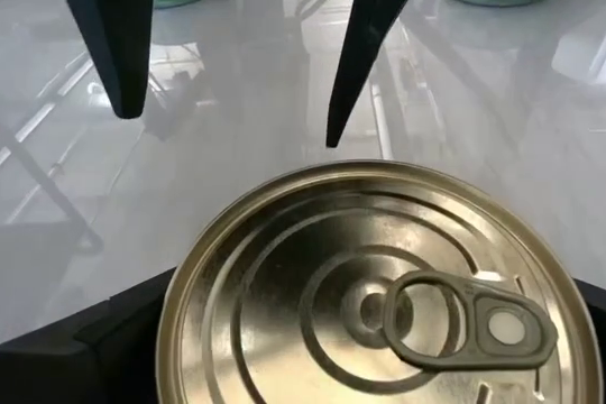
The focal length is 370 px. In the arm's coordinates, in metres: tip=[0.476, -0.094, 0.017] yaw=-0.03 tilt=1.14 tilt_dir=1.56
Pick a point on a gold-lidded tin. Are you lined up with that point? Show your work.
Gold-lidded tin: at (370, 293)
Spot straight below the gripper: (356, 269)
Error right in the image ≈ 0.002 m
Error up in the image ≈ -0.025 m
Image right, in the arm's axes = (cos(yaw), sin(yaw)) = (cos(-0.03), sin(-0.03)) = (1.000, -0.030)
Image up, in the arm's axes = (-sin(yaw), cos(yaw)) = (0.030, 1.000)
Move = error right × image right + error up × image up = 0.002 × (1.000, -0.030) + (-0.025) × (0.030, 1.000) = (0.001, -0.025) m
New position = tip + move = (0.476, -0.094) + (0.001, -0.025) = (0.477, -0.119) m
Length of the move = √(0.001² + (-0.025)²) = 0.025 m
Lined up (within 0.02 m)? 0.025 ≥ 0.02, so no
